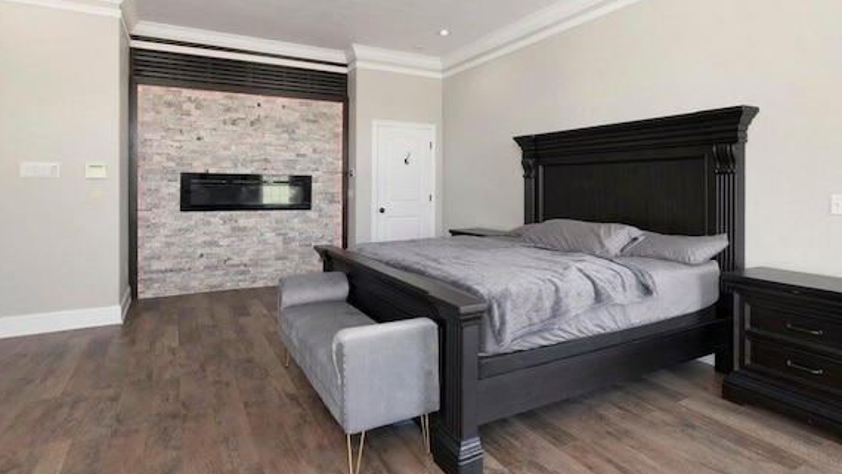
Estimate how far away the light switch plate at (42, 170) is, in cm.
382.4
